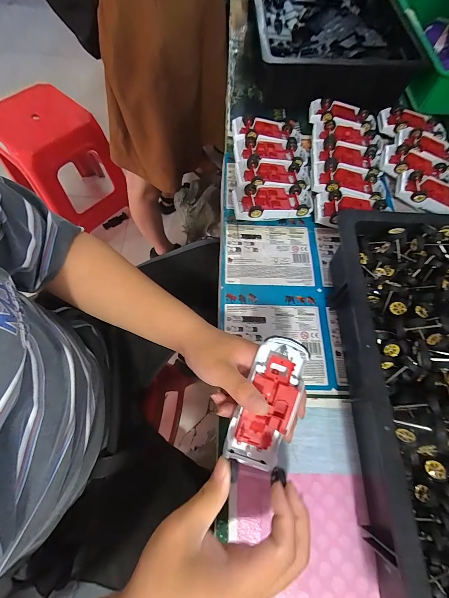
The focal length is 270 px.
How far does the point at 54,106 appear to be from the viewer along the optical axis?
2.846 ft

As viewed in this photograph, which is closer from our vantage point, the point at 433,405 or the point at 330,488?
the point at 433,405

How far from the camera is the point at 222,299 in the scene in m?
0.39

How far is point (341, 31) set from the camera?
582 mm

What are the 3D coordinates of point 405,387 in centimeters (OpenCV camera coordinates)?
(20.7, 10.1, 30.8)

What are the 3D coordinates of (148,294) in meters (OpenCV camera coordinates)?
(-0.097, -0.005, 0.342)

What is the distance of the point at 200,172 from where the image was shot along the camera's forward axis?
1358 mm

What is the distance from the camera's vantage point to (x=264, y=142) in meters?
0.47

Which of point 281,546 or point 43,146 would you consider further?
point 43,146

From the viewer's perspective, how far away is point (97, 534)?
13.10 inches

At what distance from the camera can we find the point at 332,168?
1.516ft

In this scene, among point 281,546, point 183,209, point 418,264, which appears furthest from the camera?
point 183,209

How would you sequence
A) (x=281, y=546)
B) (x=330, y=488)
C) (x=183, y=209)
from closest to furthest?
(x=281, y=546) < (x=330, y=488) < (x=183, y=209)

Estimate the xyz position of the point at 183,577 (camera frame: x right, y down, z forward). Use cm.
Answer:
(-2.9, 19.5, 18.9)

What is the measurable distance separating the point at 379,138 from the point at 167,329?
0.53 metres

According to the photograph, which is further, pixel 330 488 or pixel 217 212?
pixel 217 212

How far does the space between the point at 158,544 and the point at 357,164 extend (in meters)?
0.57

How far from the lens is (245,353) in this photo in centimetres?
29.0

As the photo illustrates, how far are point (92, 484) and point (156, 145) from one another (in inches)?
25.65

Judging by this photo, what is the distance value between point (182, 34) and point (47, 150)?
0.66 metres

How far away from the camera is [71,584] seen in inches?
12.86

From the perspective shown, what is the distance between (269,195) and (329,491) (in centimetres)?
40.2

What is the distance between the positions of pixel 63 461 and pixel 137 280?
21.2cm
